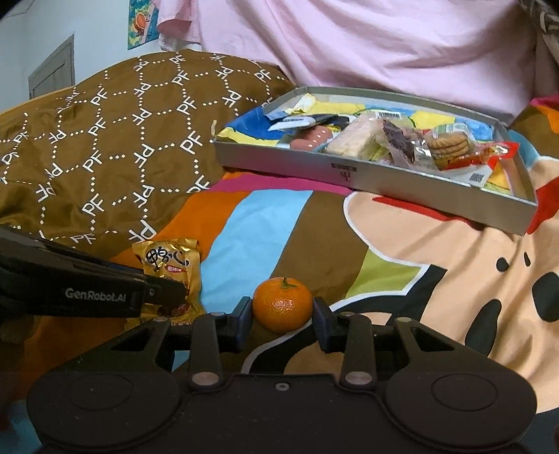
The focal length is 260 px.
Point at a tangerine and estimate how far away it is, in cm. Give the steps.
Position in the image: (282, 305)
Edge pixels: (282, 277), (282, 334)
Apparent size = 334 - 277 = 57 px
Real size ≈ 3.1 cm
Depth = focal length × real size / apparent size = 260 × 3.1 / 57 = 14.1 cm
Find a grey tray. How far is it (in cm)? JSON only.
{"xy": [353, 171], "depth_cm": 22.4}
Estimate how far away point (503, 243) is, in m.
0.169
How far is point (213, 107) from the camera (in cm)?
35.0
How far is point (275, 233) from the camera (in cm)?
22.4
